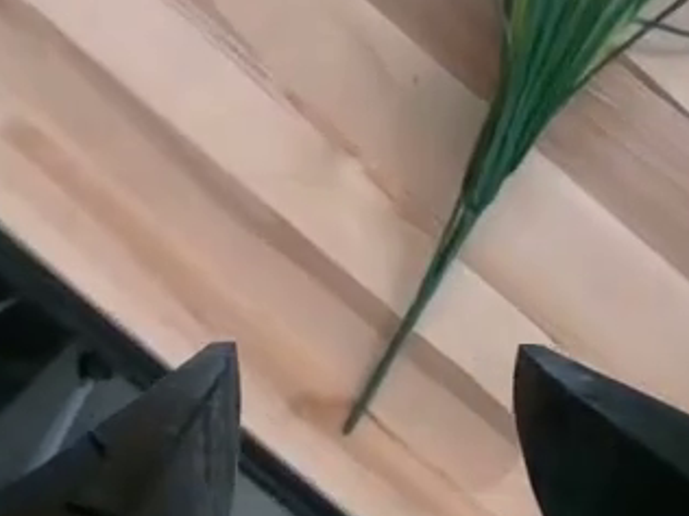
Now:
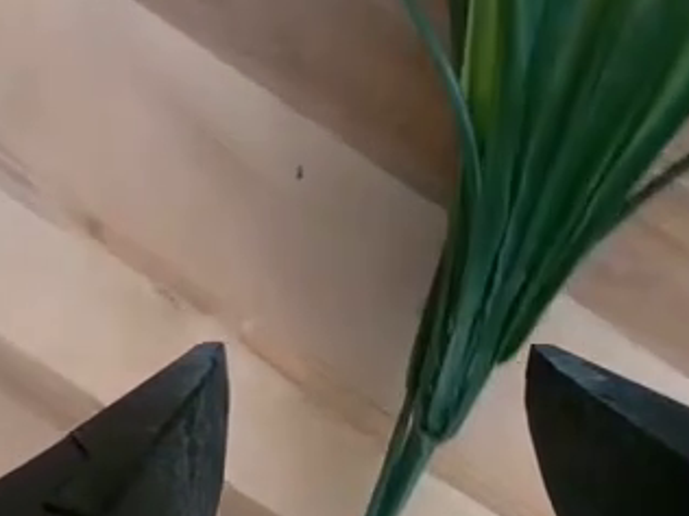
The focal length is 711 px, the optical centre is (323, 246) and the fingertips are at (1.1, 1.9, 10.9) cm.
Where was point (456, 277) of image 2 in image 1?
[493, 128]
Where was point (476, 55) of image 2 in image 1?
[515, 20]
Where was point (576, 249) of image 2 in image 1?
[546, 116]
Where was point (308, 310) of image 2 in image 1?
[408, 157]
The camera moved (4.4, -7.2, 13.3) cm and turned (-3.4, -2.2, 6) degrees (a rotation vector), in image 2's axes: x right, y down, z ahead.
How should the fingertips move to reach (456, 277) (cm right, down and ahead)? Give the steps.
In image 1: (493, 128)
Lens distortion: small
Without the rotation = (493, 128) rotated by (3.4, 2.2, -6) degrees = (509, 64)
Shift in y = 64 - 277 = -213 px
Pixels from centre = 64 - 246 = -182 px
Depth = (focal length * move down - pixels from centre * move ahead) / shift = (711 * (-7.2) - (-182) * 13.3) / (-213) = (-5119.2 - (-2420.6)) / (-213) = -2698.6 / (-213) = 12.7 cm
Right of the camera = (x - centre x) * depth / focal length = (456 - 323) * 12.7 / 711 = 2.4 cm
Down from the camera = (y - centre y) * depth / focal length = (277 - 246) * 12.7 / 711 = 0.6 cm
Offset = (right, down, depth) - fingertips = (2.4, 0.6, 12.7) - (1.1, 1.9, 10.9) = (1.3, -1.3, 1.8) cm
Between the fingers? no
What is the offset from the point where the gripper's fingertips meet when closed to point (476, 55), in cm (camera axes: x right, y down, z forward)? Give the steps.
In image 1: (515, 20)
Lens distortion: small
Without the rotation = (515, 20) rotated by (3.4, 2.2, -6) degrees = (521, -51)
Shift in y = -51 - 55 = -106 px
Pixels from centre = -51 - 246 = -297 px
Depth = (focal length * move down - pixels from centre * move ahead) / shift = (711 * (-7.2) - (-297) * 13.3) / (-106) = (-5119.2 - (-3950.1)) / (-106) = -1169.1 / (-106) = 11.0 cm
Right of the camera = (x - centre x) * depth / focal length = (476 - 323) * 11.0 / 711 = 2.4 cm
Down from the camera = (y - centre y) * depth / focal length = (55 - 246) * 11.0 / 711 = -3.0 cm
Offset = (right, down, depth) - fingertips = (2.4, -3.0, 11.0) - (1.1, 1.9, 10.9) = (1.3, -4.9, 0.1) cm
Between the fingers? no
